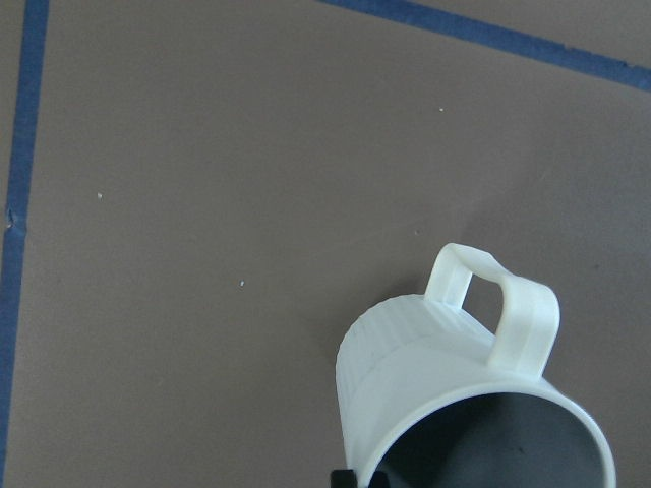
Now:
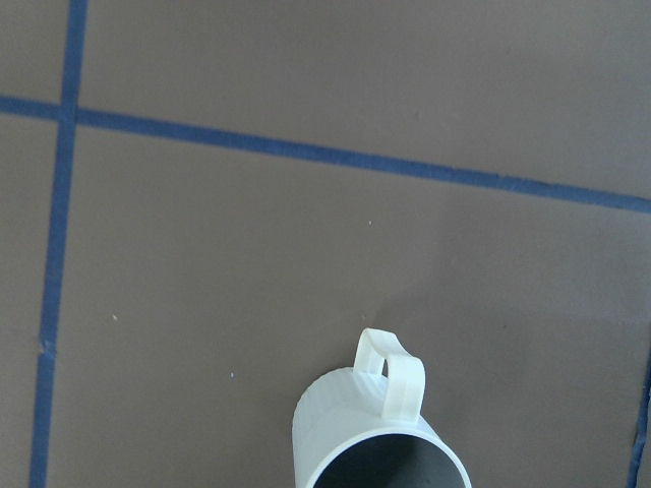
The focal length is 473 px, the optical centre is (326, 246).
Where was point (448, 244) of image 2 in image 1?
[539, 152]
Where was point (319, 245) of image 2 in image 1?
[368, 133]
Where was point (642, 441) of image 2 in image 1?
out of view
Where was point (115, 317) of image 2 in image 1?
[100, 196]
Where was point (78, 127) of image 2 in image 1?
out of view
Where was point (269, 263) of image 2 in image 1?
[299, 150]
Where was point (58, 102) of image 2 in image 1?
out of view
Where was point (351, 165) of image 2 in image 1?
[426, 25]
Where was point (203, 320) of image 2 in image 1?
[210, 213]
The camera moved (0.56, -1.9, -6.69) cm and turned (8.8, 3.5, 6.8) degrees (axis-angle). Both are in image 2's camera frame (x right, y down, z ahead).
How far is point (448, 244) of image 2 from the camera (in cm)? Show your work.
Same point in image 1: (539, 152)
Lens distortion: small
With the camera's turn undone = (539, 152) rotated by (-8.8, -3.5, -6.8) degrees = (493, 205)
Parallax in x = 493 - 448 = 45 px
Pixels from centre = 493 - 326 = 167 px
Depth = (focal length * move right - pixels from centre * move ahead) / parallax = (473 * 0.56 - 167 * (-6.69)) / 45 = (264.88 - (-1117.23)) / 45 = 1382.11 / 45 = 30.7 cm
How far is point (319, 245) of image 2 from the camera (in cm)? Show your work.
Same point in image 1: (368, 133)
Lens distortion: small
With the camera's turn undone = (368, 133) rotated by (-8.8, -3.5, -6.8) degrees = (329, 205)
Parallax in y = 205 - 245 = -40 px
Pixels from centre = 205 - 246 = -41 px
Depth = (focal length * move down - pixels from centre * move ahead) / parallax = (473 * (-1.9) - (-41) * (-6.69)) / (-40) = (-898.7 - 274.29) / (-40) = -1172.99 / (-40) = 29.3 cm
